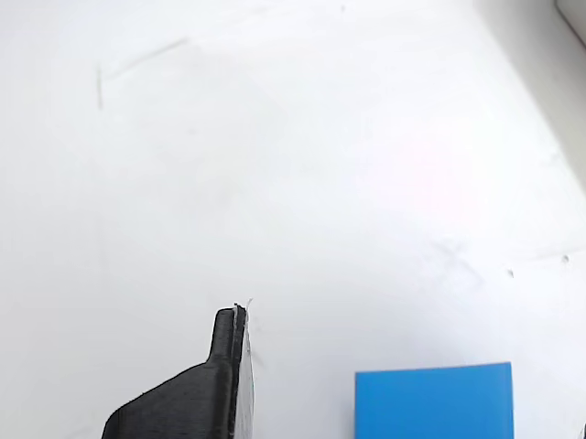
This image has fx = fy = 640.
1. Report the depth value at the loose blue cube at (433, 401).
The camera is separated from the loose blue cube at (433, 401) by 19 cm.
2. From where the camera sits, does pixel (99, 227) lie nearer than pixel (278, 372)? Yes or no?
No.
3. please estimate depth for pixel (561, 198)
From the viewpoint of this photo, pixel (561, 198) is 26 cm away.
4. i need the depth for pixel (358, 329)
By my estimate, pixel (358, 329) is 26 cm from the camera.
5. What's the range from the camera to pixel (274, 304)?
By my estimate, pixel (274, 304) is 28 cm from the camera.
6. How far does the camera sit from pixel (453, 189)?
Measured from the camera, pixel (453, 189) is 28 cm away.
